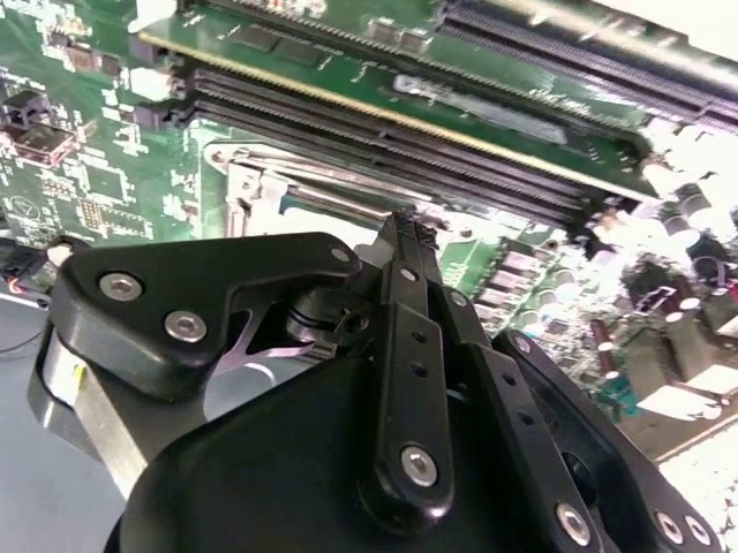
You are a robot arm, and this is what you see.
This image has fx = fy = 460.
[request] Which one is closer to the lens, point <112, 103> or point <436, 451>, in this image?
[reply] Of the two, point <112, 103> and point <436, 451>, the one nearest the camera is point <436, 451>.
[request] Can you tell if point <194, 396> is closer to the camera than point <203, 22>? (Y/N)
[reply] Y
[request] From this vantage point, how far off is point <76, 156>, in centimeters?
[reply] The image puts point <76, 156> at a depth of 17.2 centimeters.
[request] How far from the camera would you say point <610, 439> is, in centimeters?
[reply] The image puts point <610, 439> at a depth of 9.3 centimeters.
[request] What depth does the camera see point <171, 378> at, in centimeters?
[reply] Point <171, 378> sits 6.8 centimeters from the camera.
